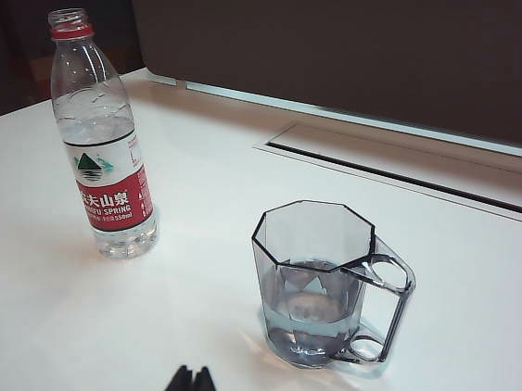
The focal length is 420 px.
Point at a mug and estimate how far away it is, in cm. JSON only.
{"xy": [317, 249], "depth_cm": 32.9}
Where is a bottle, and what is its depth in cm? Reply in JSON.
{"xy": [91, 102], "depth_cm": 34.4}
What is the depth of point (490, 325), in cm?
33.7
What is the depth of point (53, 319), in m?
0.369
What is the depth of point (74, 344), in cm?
34.4
